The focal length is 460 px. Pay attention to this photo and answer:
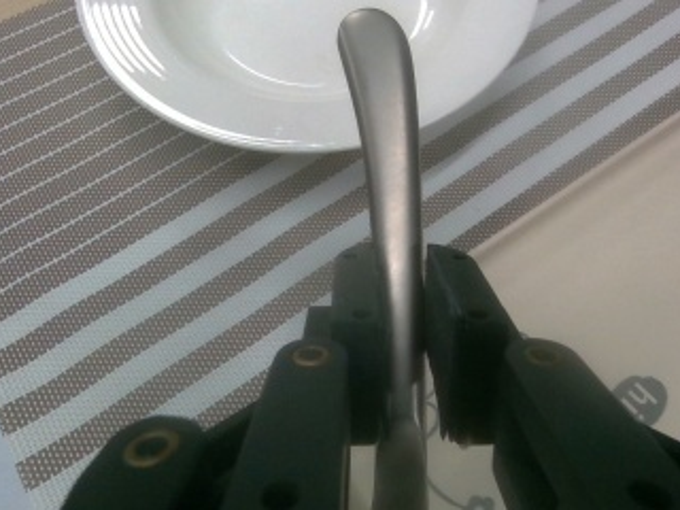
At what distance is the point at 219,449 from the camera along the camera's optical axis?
0.209ft

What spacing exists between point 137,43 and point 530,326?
20.5cm

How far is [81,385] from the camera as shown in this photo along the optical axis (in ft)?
0.605

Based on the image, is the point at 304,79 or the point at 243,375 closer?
the point at 243,375

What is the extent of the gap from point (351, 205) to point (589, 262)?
0.347 feet

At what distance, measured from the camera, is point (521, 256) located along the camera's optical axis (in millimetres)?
194

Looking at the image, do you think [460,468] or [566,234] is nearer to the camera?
[460,468]

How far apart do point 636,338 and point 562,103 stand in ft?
0.377

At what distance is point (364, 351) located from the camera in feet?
0.241

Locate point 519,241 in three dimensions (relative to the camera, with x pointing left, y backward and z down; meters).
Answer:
(-0.077, -0.195, -0.006)

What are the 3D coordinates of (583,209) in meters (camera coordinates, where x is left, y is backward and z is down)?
(-0.108, -0.200, -0.020)

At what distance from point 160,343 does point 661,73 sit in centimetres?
26.8

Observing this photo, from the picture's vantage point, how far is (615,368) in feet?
0.589

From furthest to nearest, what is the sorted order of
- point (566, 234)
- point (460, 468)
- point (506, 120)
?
point (506, 120), point (566, 234), point (460, 468)

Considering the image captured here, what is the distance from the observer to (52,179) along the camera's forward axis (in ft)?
0.706

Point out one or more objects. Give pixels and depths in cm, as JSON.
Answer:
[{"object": "handle", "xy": [387, 149], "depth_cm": 9.7}, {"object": "white plate", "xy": [226, 96], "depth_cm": 19.6}]

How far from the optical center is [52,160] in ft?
0.717

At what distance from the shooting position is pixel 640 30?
232 millimetres
